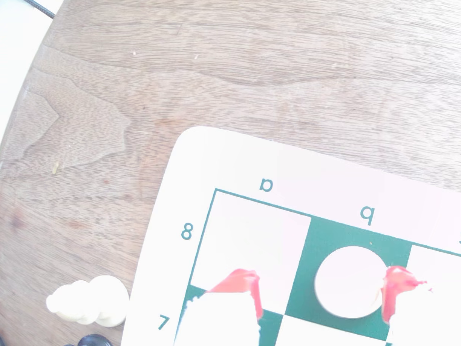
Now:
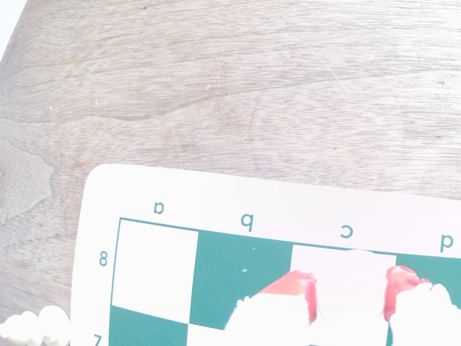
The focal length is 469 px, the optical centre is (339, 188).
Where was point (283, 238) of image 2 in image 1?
[403, 236]
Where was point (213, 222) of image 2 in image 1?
[330, 209]
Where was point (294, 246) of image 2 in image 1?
[413, 246]
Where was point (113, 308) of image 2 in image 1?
[191, 288]
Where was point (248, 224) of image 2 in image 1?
[368, 217]
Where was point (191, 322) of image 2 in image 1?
[288, 313]
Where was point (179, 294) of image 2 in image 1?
[277, 281]
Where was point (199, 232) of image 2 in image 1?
[312, 218]
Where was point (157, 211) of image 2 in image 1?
[264, 188]
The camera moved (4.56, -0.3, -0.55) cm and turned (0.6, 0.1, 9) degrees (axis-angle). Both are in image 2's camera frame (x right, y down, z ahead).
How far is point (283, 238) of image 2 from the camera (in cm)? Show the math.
In image 1: (403, 236)
Lens distortion: small
Corrected for the turn = (403, 236) rotated by (-0.6, -0.1, -9) degrees = (409, 230)
Disparity in x = 409 - 283 = 126 px
Pixels from centre = 409 - 339 = 70 px
Depth = (focal length * move right - pixels from centre * move ahead) / disparity = (469 * 4.56 - 70 * (-0.55)) / 126 = (2138.64 - (-38.5)) / 126 = 2177.14 / 126 = 17.3 cm
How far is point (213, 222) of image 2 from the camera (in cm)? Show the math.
In image 1: (330, 209)
Lens distortion: small
Corrected for the turn = (330, 209) rotated by (-0.6, -0.1, -9) degrees = (333, 215)
Disparity in x = 333 - 213 = 120 px
Pixels from centre = 333 - 339 = -6 px
Depth = (focal length * move right - pixels from centre * move ahead) / disparity = (469 * 4.56 - (-6) * (-0.55)) / 120 = (2138.64 - 3.3) / 120 = 2135.34 / 120 = 17.8 cm
